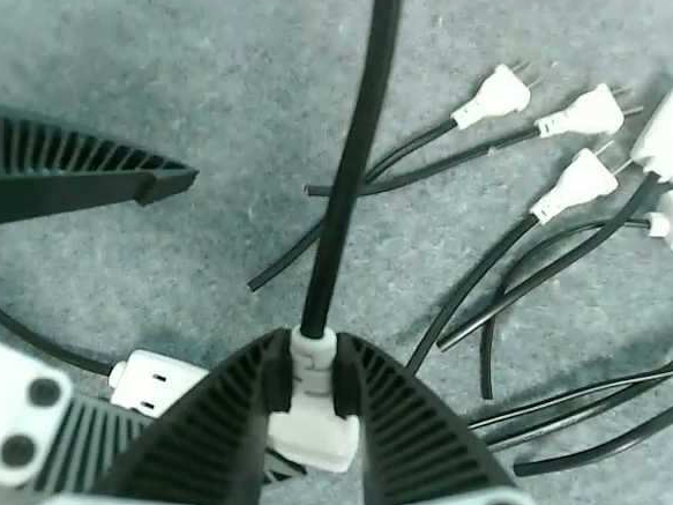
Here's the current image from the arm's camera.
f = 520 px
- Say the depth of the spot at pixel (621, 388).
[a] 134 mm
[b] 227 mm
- b
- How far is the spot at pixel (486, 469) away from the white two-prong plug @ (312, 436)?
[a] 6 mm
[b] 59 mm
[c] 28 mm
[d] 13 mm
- b
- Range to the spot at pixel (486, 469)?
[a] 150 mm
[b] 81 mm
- b
